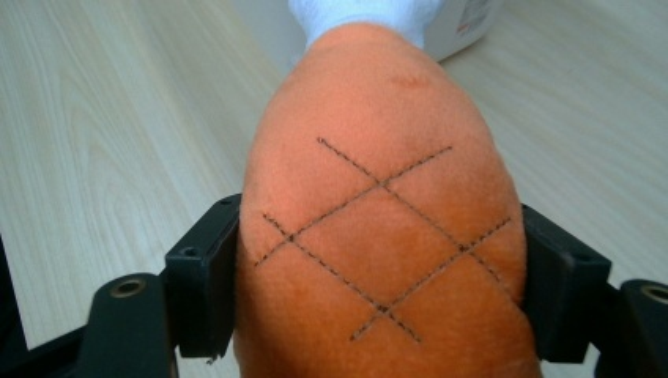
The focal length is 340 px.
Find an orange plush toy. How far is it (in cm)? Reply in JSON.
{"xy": [382, 255], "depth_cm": 6.5}
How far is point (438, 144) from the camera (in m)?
0.069
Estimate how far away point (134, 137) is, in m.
0.245
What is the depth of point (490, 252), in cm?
6.8
